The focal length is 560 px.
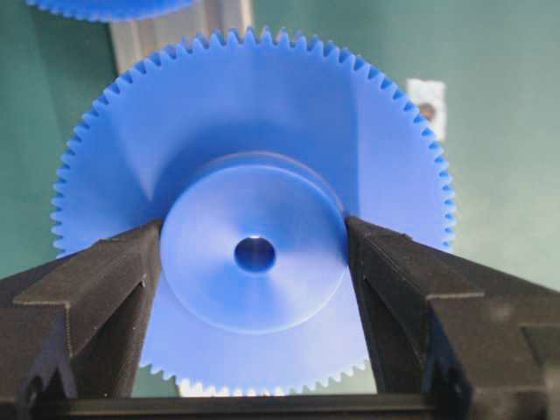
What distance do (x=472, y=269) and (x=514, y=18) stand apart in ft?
0.638

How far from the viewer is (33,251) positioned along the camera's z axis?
0.310 metres

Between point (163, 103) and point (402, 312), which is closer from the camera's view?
point (402, 312)

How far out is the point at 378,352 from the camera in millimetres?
127

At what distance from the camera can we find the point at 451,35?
264mm

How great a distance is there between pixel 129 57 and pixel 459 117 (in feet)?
0.537

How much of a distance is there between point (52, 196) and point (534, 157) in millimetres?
254

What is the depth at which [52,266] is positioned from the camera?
118mm

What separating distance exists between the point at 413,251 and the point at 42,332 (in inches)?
3.04

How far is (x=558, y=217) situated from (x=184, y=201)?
232mm

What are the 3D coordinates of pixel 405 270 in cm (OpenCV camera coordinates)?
(2.8, 1.3, 11.4)

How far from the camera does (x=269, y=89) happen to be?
0.157 metres

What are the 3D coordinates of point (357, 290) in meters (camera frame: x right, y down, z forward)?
(0.024, 0.023, 0.151)

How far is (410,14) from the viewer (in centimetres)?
26.1

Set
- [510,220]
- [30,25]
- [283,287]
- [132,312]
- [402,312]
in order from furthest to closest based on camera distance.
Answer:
[510,220], [30,25], [283,287], [132,312], [402,312]

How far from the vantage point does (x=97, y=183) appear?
0.548 feet

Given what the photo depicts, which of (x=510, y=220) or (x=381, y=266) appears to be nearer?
(x=381, y=266)

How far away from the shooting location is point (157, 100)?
0.520 feet

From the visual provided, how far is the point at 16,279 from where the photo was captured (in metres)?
0.112

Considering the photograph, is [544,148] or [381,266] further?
[544,148]

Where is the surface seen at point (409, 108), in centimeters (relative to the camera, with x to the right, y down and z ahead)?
(4.0, -2.8, 15.9)

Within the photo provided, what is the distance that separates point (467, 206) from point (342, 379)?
0.129 m

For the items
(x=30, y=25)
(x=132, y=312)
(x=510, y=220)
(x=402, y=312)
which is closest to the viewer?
(x=402, y=312)
